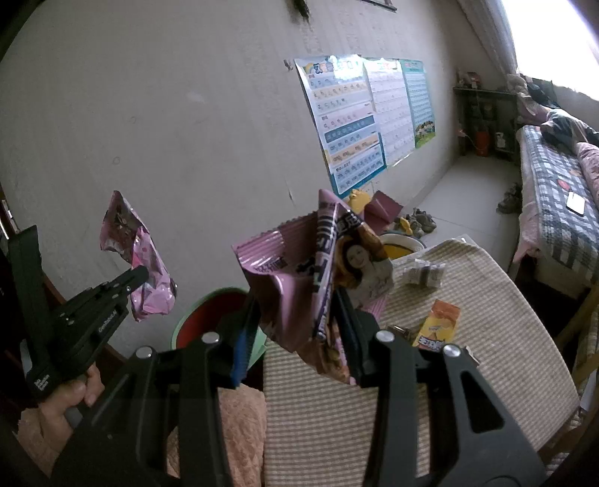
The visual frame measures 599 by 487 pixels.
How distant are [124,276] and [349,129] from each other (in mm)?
911

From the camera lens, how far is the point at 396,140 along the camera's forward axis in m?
1.080

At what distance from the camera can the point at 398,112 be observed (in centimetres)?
103.2

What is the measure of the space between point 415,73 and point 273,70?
1084 mm

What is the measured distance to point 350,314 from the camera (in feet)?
0.284

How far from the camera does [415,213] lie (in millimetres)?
1208

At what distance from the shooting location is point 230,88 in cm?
54.2

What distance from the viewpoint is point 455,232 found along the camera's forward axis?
42.87 inches

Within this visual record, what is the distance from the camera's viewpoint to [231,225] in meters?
0.681

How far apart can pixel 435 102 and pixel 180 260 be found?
6.171 ft

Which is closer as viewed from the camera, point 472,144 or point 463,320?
point 463,320

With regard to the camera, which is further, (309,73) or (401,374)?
(309,73)

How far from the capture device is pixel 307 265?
0.109 meters

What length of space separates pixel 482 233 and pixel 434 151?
2.426 ft

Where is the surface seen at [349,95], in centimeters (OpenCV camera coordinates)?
(20.8, -57.4, 80.6)

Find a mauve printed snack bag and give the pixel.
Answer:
(310, 269)

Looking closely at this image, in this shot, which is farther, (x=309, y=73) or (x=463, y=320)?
(x=309, y=73)

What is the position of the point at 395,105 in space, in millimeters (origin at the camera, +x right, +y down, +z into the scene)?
(518, -695, 1009)
